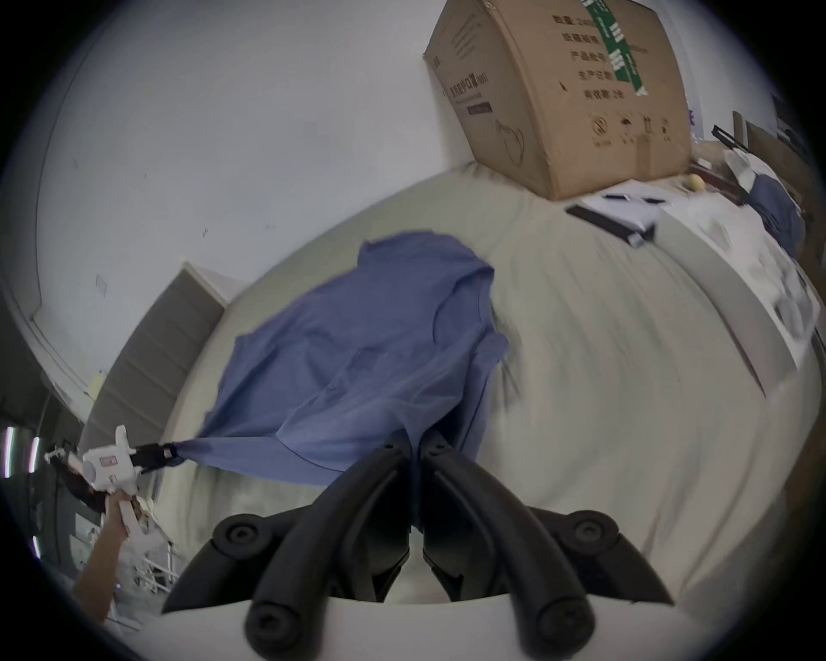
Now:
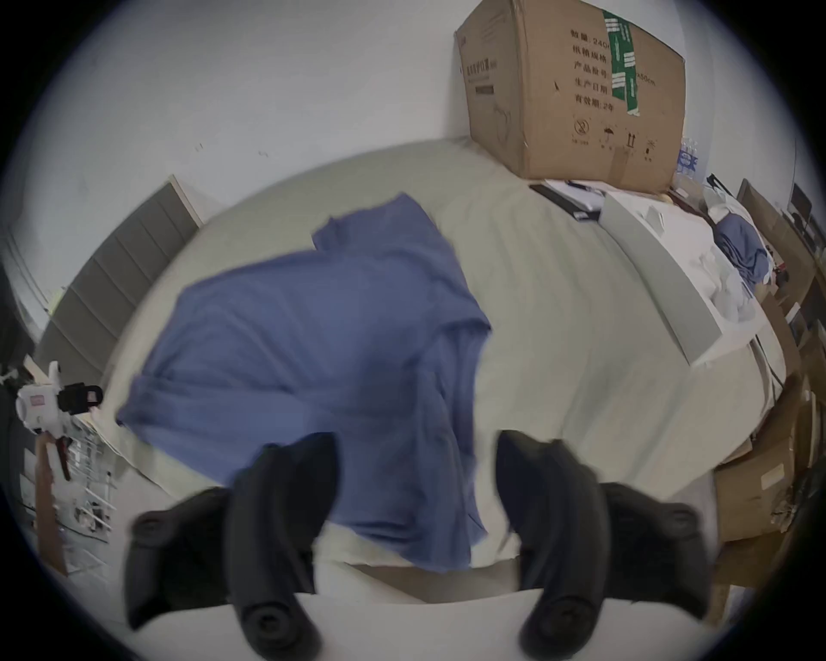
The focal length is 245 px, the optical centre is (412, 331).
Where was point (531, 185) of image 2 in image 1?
[567, 209]
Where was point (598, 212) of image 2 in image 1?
[651, 230]
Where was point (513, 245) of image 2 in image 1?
[583, 307]
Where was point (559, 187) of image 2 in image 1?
[599, 205]
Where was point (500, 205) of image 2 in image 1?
[548, 249]
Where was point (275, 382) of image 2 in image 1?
hidden
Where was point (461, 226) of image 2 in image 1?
[515, 291]
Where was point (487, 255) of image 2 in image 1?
[558, 330]
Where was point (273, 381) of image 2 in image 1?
hidden
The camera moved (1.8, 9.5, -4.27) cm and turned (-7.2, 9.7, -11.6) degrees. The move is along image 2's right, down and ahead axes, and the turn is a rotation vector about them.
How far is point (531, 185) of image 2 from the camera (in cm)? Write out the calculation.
Same point in image 1: (567, 209)
Lens distortion: too large to triangulate
Depth ≈ 42.0 cm
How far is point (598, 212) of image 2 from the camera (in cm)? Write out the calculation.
Same point in image 1: (651, 230)
Lens distortion: too large to triangulate
Depth ≈ 31.4 cm
